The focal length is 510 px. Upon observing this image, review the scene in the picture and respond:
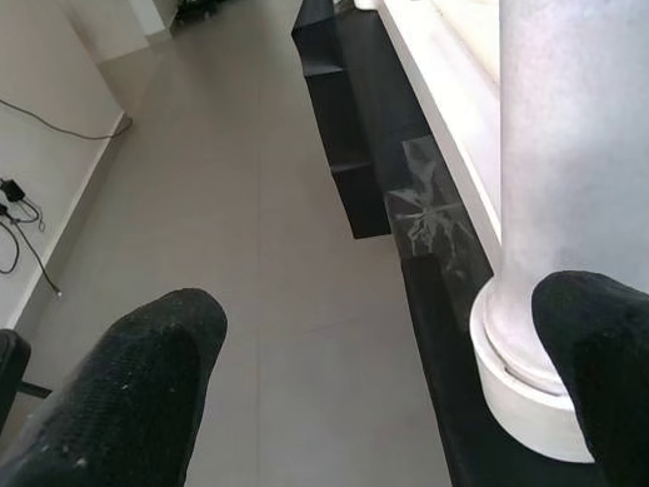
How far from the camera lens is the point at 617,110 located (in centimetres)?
10.6

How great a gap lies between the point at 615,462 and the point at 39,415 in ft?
0.266

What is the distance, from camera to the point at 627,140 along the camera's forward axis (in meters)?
0.109

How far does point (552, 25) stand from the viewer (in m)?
0.105

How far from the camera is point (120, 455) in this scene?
63mm

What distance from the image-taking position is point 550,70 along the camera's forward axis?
0.109 metres

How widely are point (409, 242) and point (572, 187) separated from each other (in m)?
0.175

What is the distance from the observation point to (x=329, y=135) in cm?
84.5

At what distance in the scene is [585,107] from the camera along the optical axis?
10.8 cm

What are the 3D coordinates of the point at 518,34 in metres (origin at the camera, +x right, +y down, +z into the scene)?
(0.044, -0.048, 0.113)

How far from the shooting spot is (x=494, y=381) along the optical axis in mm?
167

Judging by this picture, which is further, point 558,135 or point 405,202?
point 405,202

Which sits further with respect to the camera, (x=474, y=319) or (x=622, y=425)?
(x=474, y=319)

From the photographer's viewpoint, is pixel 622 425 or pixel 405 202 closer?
pixel 622 425

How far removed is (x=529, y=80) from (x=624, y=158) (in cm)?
2.8

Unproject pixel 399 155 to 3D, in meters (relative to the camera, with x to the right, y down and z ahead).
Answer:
(0.053, -0.061, 0.353)
